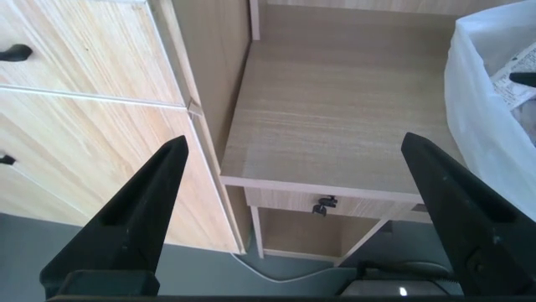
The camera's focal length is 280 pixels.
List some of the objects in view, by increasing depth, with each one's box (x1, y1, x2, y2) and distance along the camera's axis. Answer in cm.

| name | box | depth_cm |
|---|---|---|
| wooden drawer cabinet | [0, 0, 184, 105] | 26.8 |
| white plastic bag | [445, 1, 536, 221] | 35.2 |
| wooden drawer cabinet | [221, 0, 516, 264] | 48.3 |

